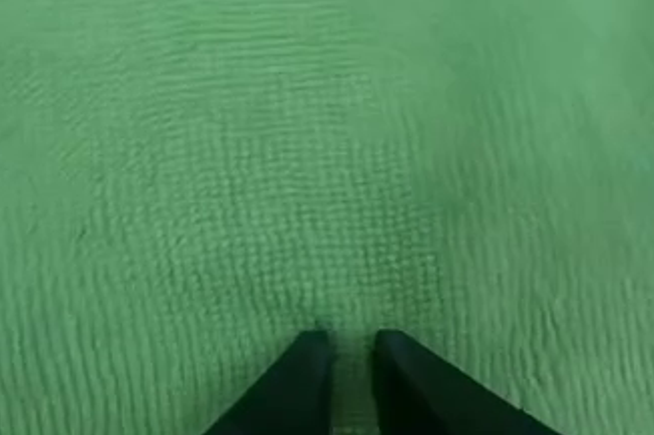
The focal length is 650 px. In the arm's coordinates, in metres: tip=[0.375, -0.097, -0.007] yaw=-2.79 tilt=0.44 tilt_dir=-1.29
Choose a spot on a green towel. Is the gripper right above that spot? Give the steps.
Green towel: at (239, 113)
Spot straight below the gripper: (347, 362)
Offset right in the picture ~ -0.018 m
Offset up in the picture ~ 0.043 m
Picture right, in the arm's axes = (cos(yaw), sin(yaw)) = (cos(-2.79), sin(-2.79)) = (-0.939, -0.344)
Picture up, in the arm's axes = (-sin(yaw), cos(yaw)) = (0.344, -0.939)
Move = offset right * picture right + offset up * picture up = -0.018 * (-0.939, -0.344) + 0.043 * (0.344, -0.939) = (0.032, -0.034) m
New position = tip + move = (0.375, -0.097) + (0.032, -0.034) = (0.407, -0.131) m
Distance to move = sqrt(0.032**2 + (-0.034)**2) = 0.047 m
Lined up (within 0.02 m)? 0.047 >= 0.02, so no
